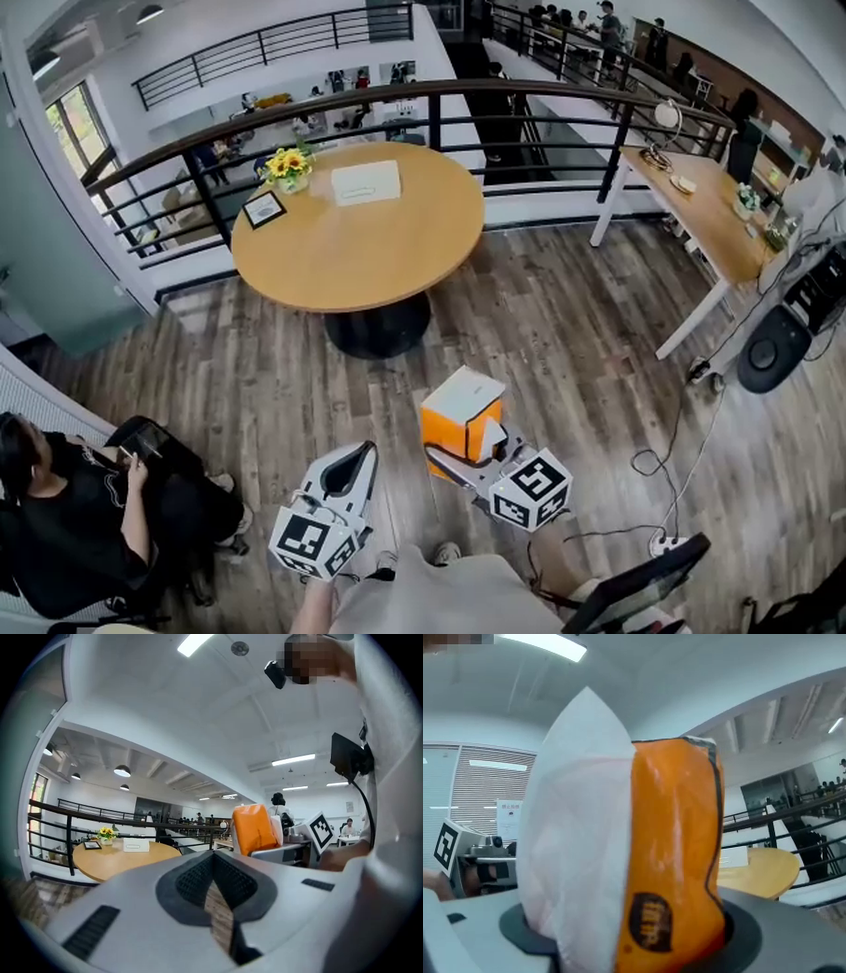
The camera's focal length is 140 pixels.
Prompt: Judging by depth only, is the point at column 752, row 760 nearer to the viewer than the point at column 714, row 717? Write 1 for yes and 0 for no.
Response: 0

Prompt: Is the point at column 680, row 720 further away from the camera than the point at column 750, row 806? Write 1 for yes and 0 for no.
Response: 0

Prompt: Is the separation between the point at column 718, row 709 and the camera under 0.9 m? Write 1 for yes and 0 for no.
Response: 0

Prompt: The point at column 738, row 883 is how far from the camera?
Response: 0.53 m

